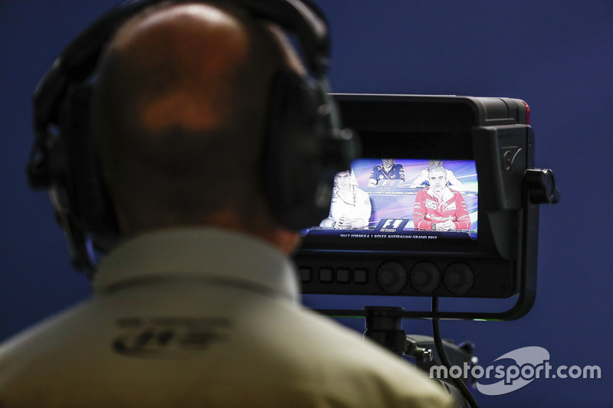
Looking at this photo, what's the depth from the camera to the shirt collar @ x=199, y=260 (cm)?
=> 89.2 cm
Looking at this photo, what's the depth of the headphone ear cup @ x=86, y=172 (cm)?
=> 107.4 cm
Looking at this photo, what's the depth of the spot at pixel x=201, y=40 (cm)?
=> 92.2 cm
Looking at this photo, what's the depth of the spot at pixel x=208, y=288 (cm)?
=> 88.4 cm
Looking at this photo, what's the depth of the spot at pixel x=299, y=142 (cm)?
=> 100.0 cm
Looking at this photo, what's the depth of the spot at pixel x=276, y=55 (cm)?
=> 96.3 cm
